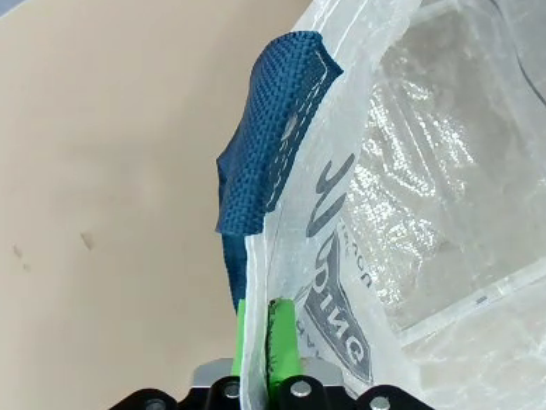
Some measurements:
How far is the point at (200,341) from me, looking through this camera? 369 mm
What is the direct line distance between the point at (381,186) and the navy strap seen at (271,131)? 283 mm
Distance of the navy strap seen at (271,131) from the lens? 112 mm
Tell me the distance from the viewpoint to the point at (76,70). 354 mm
